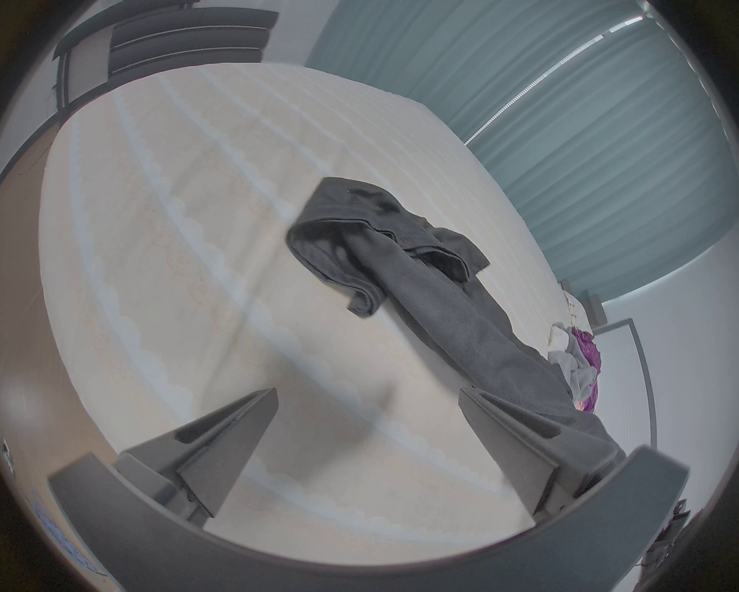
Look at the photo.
<question>Q: distance between the spot at (392,477) and the spot at (329,163), in meters? A rough figure will do.</question>
<answer>roughly 0.33 m</answer>
<question>Q: distance between the spot at (336,407) and the spot at (240,293), in meters? A rough figure will do.</question>
<answer>roughly 0.10 m</answer>
<question>Q: distance between the spot at (245,152) and the spot at (188,345), in meters? A rough figure will do.</question>
<answer>roughly 0.19 m</answer>
<question>Which has the larger depth value, the spot at (329,163) or the spot at (336,407)?</question>
<answer>The spot at (329,163), it's more distant.</answer>
<question>Given the spot at (188,345) and the spot at (392,477), return the one closer to the camera.</question>
<answer>It looks like the spot at (188,345) is nearer.</answer>
<question>the depth at the spot at (330,417), in meters? A rough figure will do.</question>
<answer>The depth is 0.12 m.</answer>
